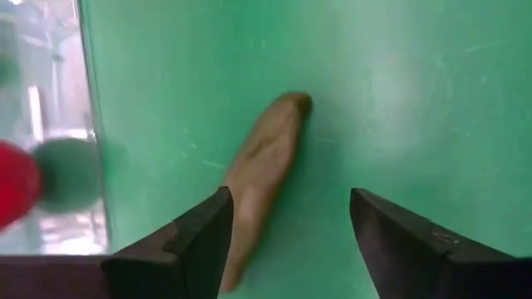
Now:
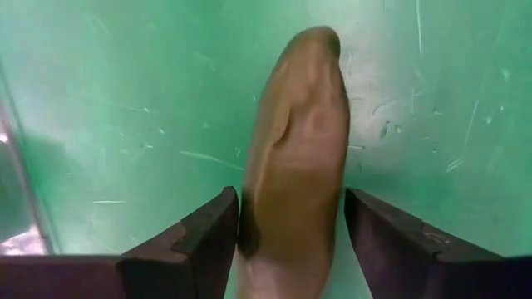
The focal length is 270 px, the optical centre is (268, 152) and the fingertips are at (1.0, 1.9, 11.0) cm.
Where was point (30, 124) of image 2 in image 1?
[109, 133]
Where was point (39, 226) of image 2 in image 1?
[106, 213]
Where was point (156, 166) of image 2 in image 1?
[187, 170]
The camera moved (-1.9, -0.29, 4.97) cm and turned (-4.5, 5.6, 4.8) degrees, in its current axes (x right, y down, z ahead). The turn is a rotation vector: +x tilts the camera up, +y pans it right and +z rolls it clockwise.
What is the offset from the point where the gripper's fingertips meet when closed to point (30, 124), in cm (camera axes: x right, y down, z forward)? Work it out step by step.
Match in image 1: (109, 133)
Lens distortion: small
Corrected for the turn = (109, 133) rotated by (4.5, -5.6, -4.8) degrees = (68, 125)
Shift in x = 68 - 30 = 38 px
Pixels from centre = 68 - 268 = -200 px
Depth = (focal length * move right - pixels from centre * move ahead) / shift = (270 * (-1.9) - (-200) * 4.97) / 38 = (-513 - (-994)) / 38 = 481 / 38 = 12.7 cm
Right of the camera = (x - centre x) * depth / focal length = (30 - 268) * 12.7 / 270 = -11.2 cm
Down from the camera = (y - centre y) * depth / focal length = (124 - 152) * 12.7 / 270 = -1.3 cm
From the fingertips = (right, down, depth) - fingertips = (-11.2, -1.3, 12.7) - (1.0, 1.9, 11.0) = (-12.2, -3.2, 1.7) cm
If I closed now, would that point be between the fingertips? no
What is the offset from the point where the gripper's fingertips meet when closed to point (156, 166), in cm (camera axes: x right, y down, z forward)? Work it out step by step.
Match in image 1: (187, 170)
Lens distortion: small
Corrected for the turn = (187, 170) rotated by (4.5, -5.6, -4.8) degrees = (159, 157)
Shift in y = 157 - 166 = -9 px, too small to triangulate
Depth by eye ≈ 12.1 cm
Right of the camera = (x - centre x) * depth / focal length = (156 - 268) * 12.1 / 270 = -5.0 cm
Down from the camera = (y - centre y) * depth / focal length = (166 - 152) * 12.1 / 270 = 0.6 cm
From the fingertips = (right, down, depth) - fingertips = (-5.0, 0.6, 12.1) - (1.0, 1.9, 11.0) = (-6.0, -1.3, 1.1) cm
If I closed now, would that point be between the fingertips? no
